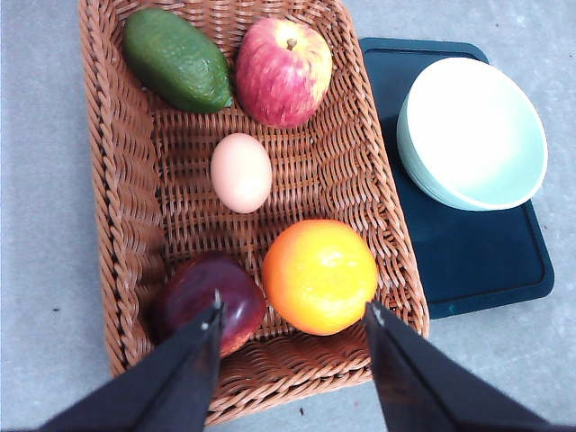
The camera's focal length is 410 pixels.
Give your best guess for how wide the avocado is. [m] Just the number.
0.054
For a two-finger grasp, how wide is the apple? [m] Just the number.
0.069
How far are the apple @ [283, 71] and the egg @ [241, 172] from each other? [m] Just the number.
0.074
